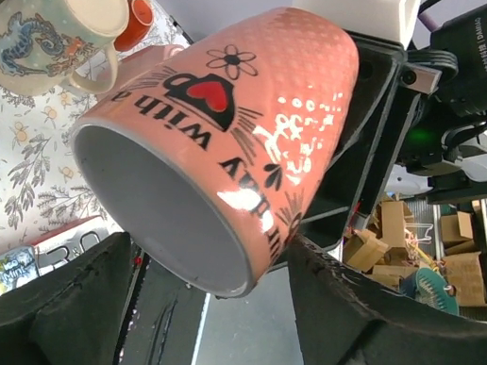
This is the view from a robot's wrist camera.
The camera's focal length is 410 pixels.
- Quick one: fingertip distance to the orange mug at (x=203, y=146), in meters?
- 0.064 m.
